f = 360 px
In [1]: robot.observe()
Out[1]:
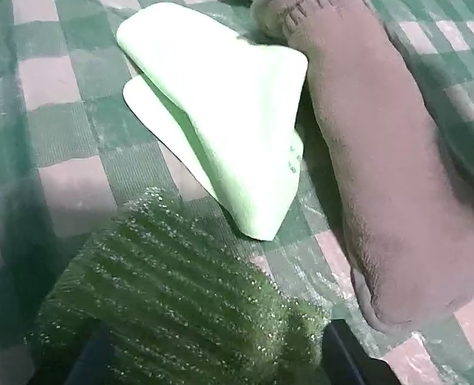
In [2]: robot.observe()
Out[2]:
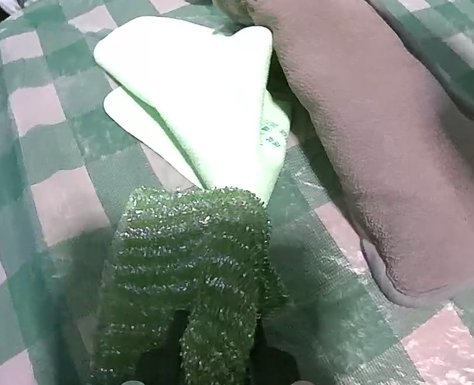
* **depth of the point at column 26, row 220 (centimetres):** 14.4
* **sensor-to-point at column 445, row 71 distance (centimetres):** 20.6
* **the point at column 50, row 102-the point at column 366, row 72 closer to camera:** point at column 366, row 72
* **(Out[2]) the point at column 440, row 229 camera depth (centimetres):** 12.9
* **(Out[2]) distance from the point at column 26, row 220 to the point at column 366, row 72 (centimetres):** 16.4
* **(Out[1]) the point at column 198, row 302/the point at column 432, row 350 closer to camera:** point at column 198, row 302
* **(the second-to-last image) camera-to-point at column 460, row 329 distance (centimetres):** 16.0
